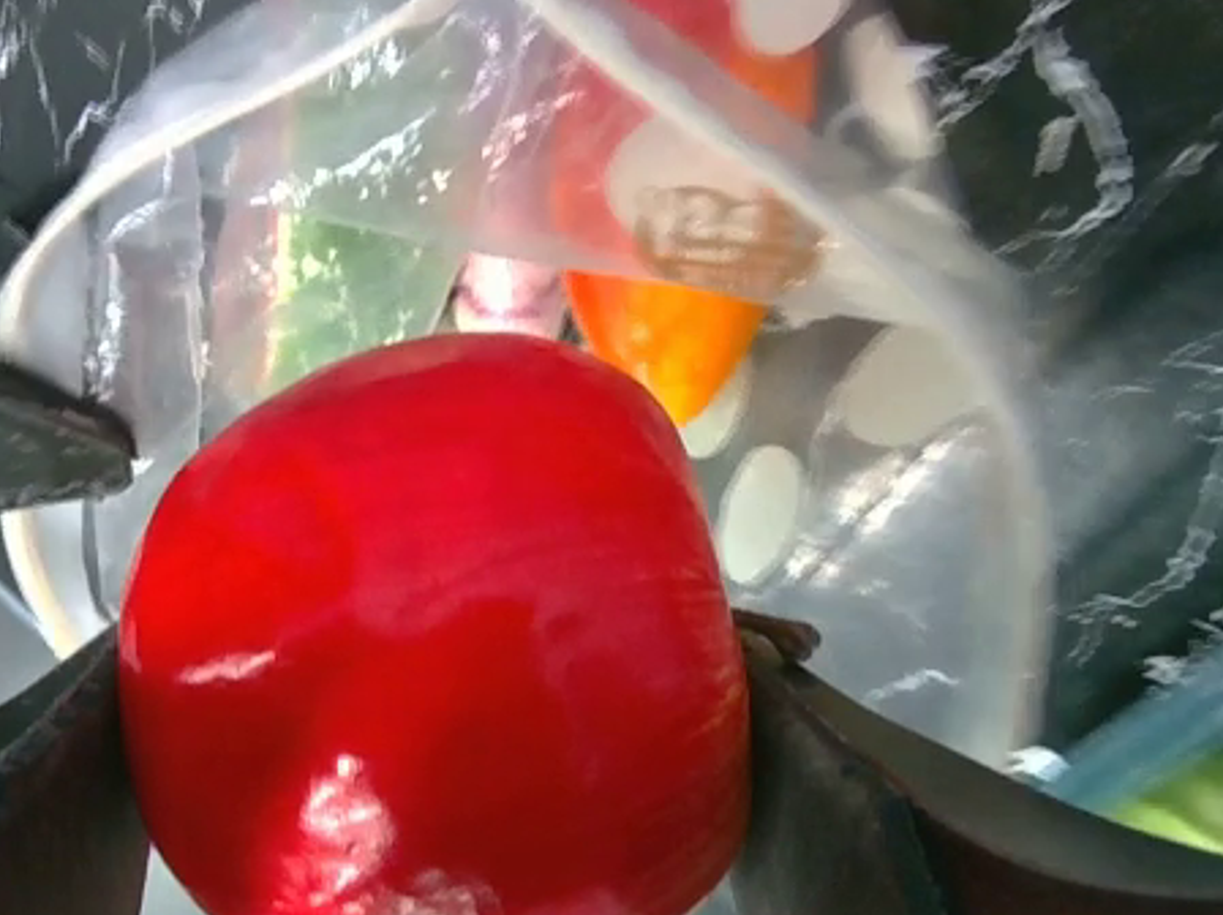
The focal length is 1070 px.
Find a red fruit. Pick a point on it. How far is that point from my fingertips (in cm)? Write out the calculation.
Where the fingertips would meet: pixel (444, 643), depth ~ 14.9 cm
Red fruit: pixel (437, 698), depth ~ 9.6 cm
Forward = object depth - fingertip depth = 9.6 - 14.9 = -5.3 cm
Right of the fingertips ~ 0.0 cm
Down from the fingertips ~ -0.2 cm
Straight-line distance = sqrt(forward**2 + right**2 + down**2) = sqrt((-5.3)**2 + 0.0**2 + (-0.2)**2) = 5.3 cm
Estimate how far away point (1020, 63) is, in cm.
22.0
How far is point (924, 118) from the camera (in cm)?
23.2
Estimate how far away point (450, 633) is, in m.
0.096
